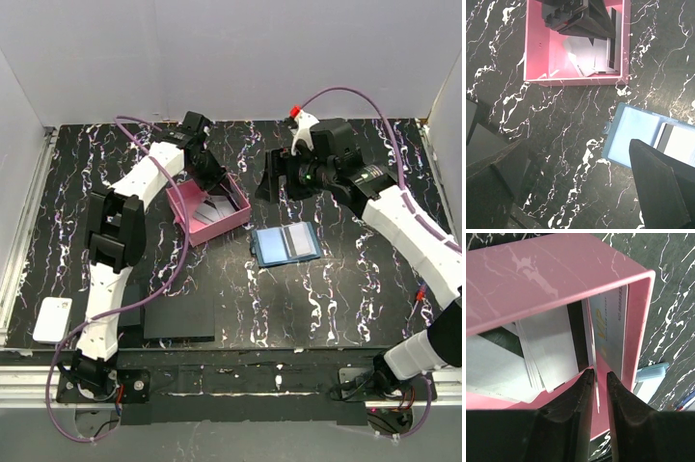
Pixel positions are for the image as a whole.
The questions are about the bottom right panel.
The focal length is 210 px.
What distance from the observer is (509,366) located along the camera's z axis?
16.4 centimetres

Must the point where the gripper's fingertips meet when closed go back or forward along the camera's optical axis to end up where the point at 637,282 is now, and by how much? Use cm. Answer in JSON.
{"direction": "back", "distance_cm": 5.0}

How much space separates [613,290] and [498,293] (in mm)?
65

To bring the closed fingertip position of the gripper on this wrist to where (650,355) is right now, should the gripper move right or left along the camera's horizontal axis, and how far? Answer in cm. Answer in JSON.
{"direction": "right", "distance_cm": 8.7}

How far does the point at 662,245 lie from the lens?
172 mm

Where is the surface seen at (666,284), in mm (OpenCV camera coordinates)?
(90, -66, 207)

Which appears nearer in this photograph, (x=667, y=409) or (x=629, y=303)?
(x=629, y=303)

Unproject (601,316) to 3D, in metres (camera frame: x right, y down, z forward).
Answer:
(0.016, -0.023, 0.152)

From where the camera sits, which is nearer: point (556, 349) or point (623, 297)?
point (623, 297)

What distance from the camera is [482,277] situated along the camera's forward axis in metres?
0.093

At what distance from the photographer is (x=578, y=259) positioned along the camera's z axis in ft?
0.328

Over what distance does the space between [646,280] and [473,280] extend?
7.5 centimetres

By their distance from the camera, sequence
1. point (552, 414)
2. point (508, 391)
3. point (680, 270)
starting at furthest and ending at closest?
point (680, 270), point (508, 391), point (552, 414)

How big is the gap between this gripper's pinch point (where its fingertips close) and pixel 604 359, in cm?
3.5

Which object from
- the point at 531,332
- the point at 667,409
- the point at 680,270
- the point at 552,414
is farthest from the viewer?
the point at 667,409

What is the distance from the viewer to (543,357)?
0.549ft

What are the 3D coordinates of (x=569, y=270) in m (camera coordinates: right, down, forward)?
(-0.005, -0.034, 0.092)

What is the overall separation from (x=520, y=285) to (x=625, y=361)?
0.299 ft

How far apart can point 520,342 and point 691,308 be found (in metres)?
0.225

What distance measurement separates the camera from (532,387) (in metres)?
0.191

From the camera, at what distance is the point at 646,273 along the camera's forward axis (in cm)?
8.8

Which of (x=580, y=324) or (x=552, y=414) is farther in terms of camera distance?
(x=580, y=324)

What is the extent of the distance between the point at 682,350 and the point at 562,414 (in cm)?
31.6

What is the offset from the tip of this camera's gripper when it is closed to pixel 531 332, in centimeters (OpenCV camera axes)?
(-4.8, -3.0, 0.1)

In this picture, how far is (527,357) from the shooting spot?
164mm

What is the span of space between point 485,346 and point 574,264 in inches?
3.40

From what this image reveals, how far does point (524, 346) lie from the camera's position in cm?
15.6
